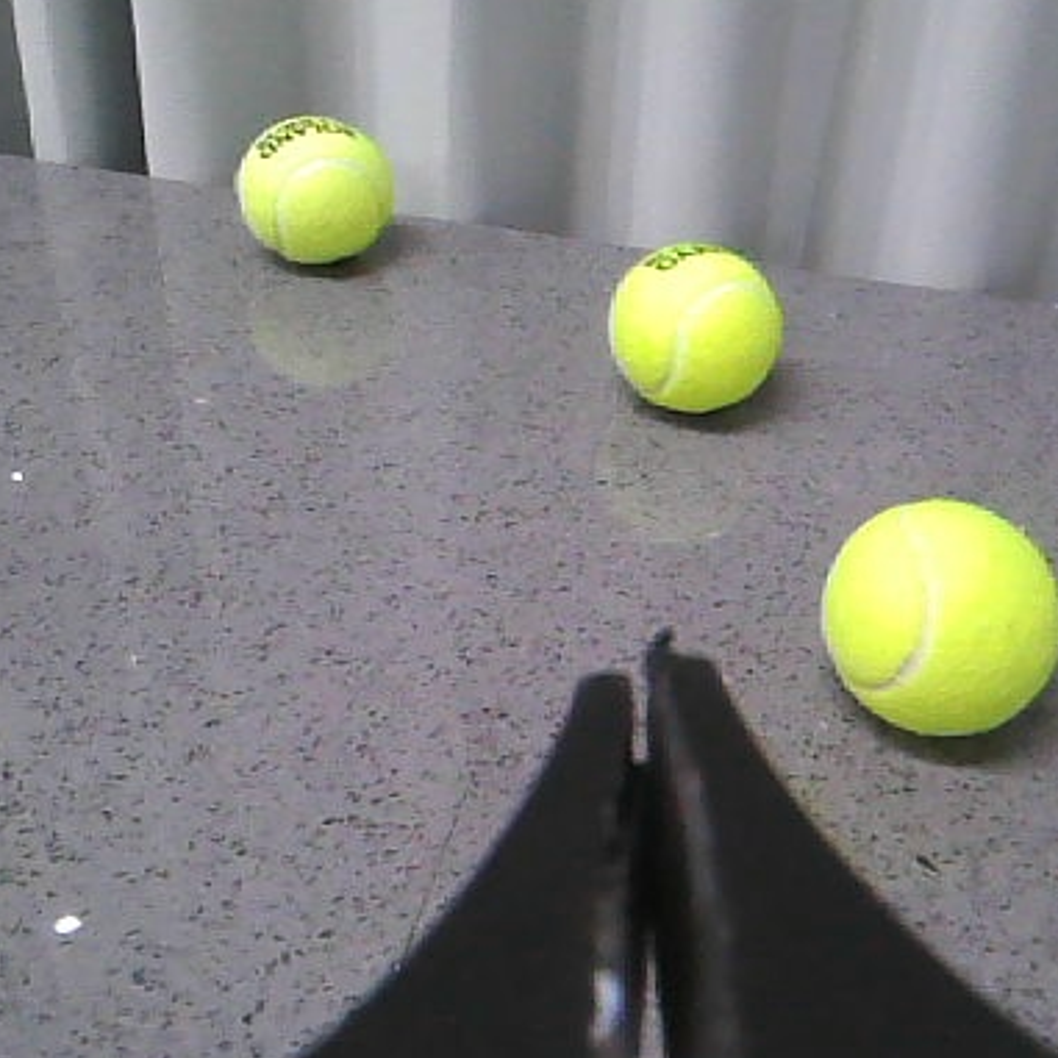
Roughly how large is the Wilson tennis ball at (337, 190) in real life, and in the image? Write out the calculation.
Real size ≈ 6.8 cm
Edge pixels: (237, 190), (392, 190)
Size in pixels = 392 - 237 = 155 px
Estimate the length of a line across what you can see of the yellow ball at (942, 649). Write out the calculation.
Real size ≈ 6.5 cm
Edge pixels: (942, 501), (942, 734)
Size in pixels = 734 - 501 = 233 px
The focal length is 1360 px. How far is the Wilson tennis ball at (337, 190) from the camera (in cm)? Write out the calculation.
Distance = focal length * real size / size in pixels = 1360 * 6.8 / 155 = 59.7 cm
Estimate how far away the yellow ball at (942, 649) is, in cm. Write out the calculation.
Distance = focal length * real size / size in pixels = 1360 * 6.5 / 233 = 37.9 cm
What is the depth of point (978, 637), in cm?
36.9
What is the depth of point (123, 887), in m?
0.337
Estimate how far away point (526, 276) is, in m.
0.646
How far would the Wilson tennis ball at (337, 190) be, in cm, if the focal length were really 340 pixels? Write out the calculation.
Distance = focal length * real size / size in pixels = 340 * 6.8 / 155 = 14.9 cm
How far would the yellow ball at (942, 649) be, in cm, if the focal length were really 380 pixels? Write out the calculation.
Distance = focal length * real size / size in pixels = 380 * 6.5 / 233 = 10.6 cm
